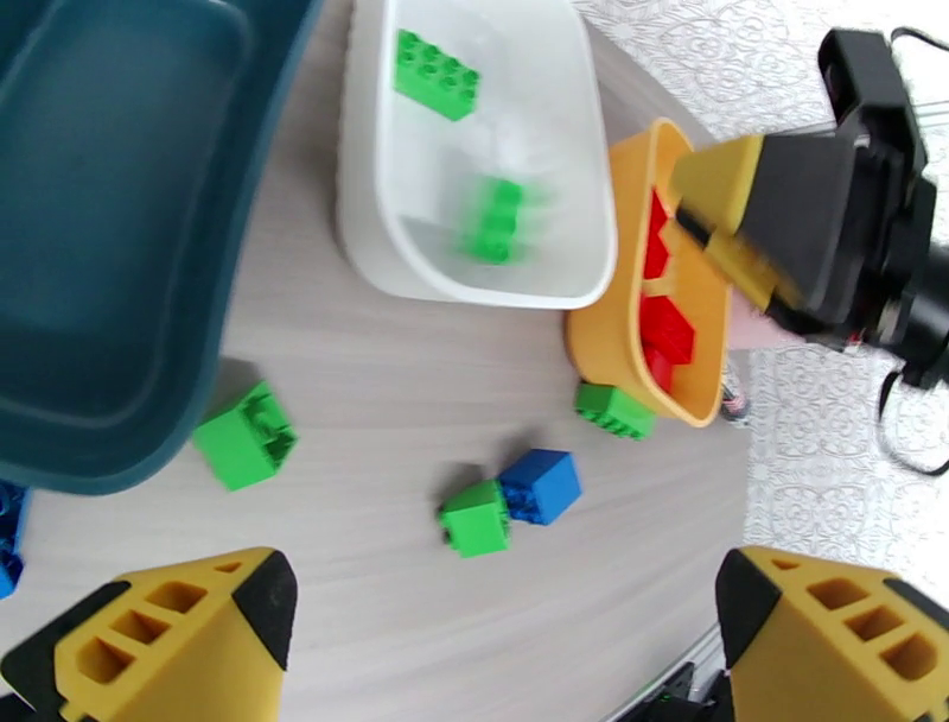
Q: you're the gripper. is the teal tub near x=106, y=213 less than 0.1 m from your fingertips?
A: No.
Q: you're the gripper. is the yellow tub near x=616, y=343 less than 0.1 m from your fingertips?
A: No.
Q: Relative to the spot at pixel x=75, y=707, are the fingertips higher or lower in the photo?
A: Higher.
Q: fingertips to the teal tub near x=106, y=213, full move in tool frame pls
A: Left: 0.165 m / up: 0.065 m / forward: 0.109 m.
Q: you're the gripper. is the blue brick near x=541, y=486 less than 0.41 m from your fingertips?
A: Yes.
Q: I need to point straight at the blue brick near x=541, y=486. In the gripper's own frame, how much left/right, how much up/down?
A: Right: 0.030 m / down: 0.117 m.
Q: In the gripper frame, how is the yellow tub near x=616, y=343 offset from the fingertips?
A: Right: 0.081 m / down: 0.055 m / forward: 0.223 m.
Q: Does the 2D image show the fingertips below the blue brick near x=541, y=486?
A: Yes.
